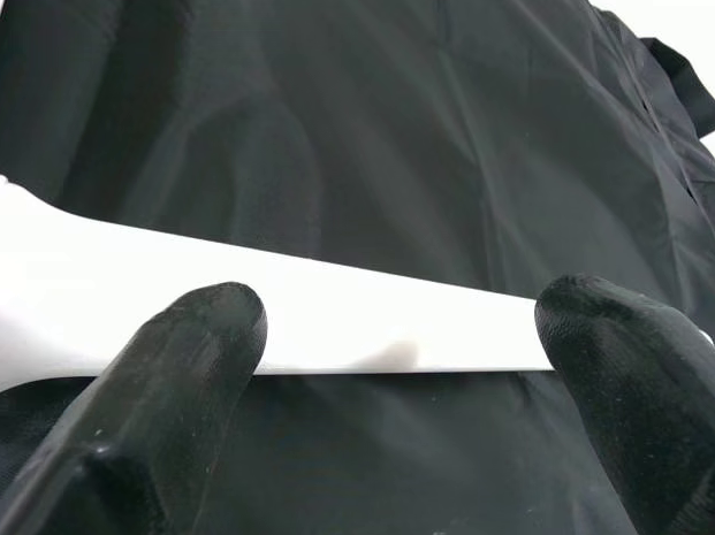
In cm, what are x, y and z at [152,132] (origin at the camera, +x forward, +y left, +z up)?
(15.1, 6.6, 4.3)

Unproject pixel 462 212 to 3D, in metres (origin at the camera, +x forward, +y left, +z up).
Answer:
(0.225, -0.050, 0.026)

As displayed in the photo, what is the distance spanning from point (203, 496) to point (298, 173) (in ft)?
0.410

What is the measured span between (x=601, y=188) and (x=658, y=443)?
1.004 ft

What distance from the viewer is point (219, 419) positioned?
0.253 feet

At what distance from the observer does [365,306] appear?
13.9cm

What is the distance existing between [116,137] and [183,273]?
6.1 cm

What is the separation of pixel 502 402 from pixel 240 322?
129mm

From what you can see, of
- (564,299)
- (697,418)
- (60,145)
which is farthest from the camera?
(60,145)

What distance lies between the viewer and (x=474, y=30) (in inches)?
12.59

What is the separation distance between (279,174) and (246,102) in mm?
33

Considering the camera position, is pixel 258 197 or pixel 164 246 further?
pixel 258 197

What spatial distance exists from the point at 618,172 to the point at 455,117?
16.8 cm

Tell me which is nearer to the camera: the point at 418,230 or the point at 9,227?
the point at 9,227

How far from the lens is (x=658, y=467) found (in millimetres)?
64

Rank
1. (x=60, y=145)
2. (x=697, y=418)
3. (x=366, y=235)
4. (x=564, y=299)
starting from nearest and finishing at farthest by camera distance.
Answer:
(x=697, y=418)
(x=564, y=299)
(x=60, y=145)
(x=366, y=235)

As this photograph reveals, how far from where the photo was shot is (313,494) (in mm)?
125

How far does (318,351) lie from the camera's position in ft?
0.434

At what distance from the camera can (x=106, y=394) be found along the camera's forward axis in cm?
6.0

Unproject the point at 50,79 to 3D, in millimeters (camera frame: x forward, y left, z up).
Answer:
(138, 90, 55)

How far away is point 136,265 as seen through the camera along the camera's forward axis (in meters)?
0.106

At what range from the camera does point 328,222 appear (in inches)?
6.88

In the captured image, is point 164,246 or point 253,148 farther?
point 253,148
